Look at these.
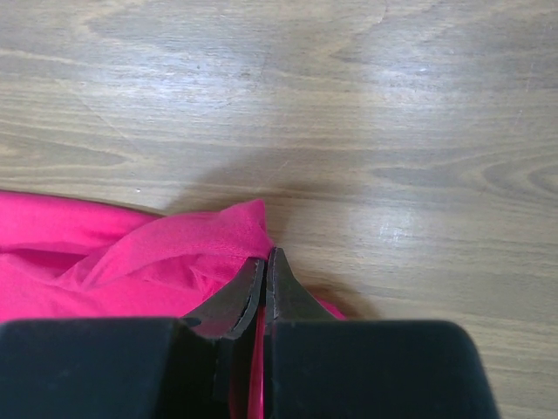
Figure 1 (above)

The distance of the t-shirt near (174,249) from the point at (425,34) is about seventeen centimetres.
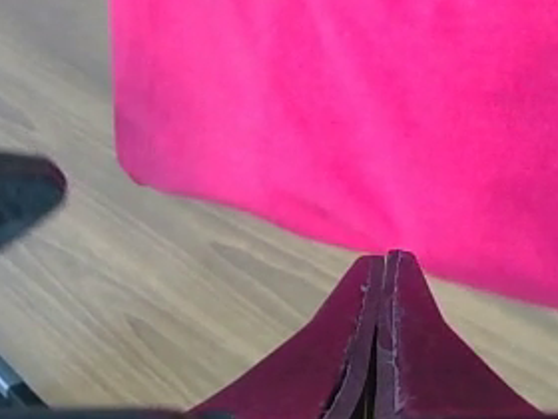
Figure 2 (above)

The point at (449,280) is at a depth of twenty-two centimetres.
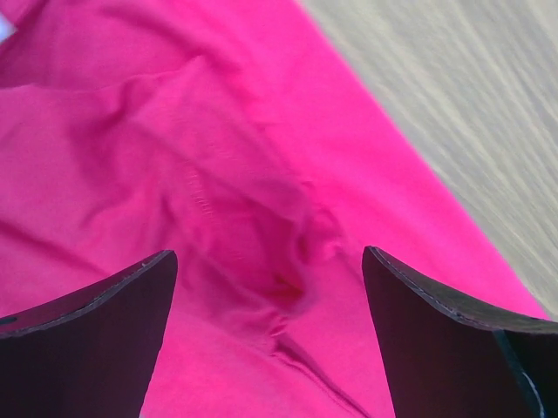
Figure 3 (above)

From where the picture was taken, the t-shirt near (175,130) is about nineteen centimetres away.
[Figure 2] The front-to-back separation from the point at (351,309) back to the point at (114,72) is twenty-two centimetres.
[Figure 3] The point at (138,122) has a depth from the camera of eighteen centimetres.
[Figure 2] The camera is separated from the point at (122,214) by thirty-nine centimetres.
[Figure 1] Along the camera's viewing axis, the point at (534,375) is twenty-two centimetres out.
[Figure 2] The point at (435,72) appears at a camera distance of twenty-one centimetres.
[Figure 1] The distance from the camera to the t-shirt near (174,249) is nineteen centimetres.
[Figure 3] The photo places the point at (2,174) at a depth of seventeen centimetres.
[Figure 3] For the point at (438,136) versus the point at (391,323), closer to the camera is the point at (391,323).
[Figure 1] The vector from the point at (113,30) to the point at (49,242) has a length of fourteen centimetres.
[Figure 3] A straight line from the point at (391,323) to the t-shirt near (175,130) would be fourteen centimetres long.
